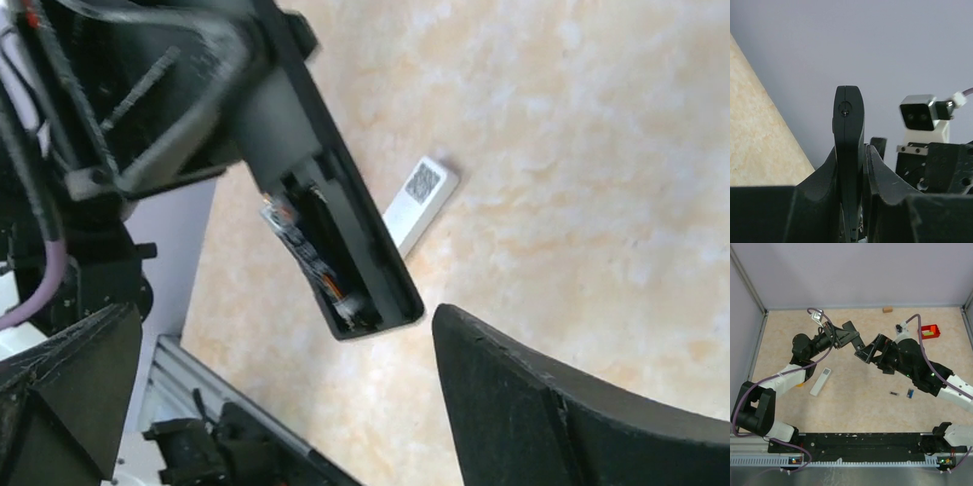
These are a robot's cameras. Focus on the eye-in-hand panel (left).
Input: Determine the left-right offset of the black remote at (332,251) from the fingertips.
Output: 1.5 cm right
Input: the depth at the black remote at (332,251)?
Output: approximately 15.8 cm
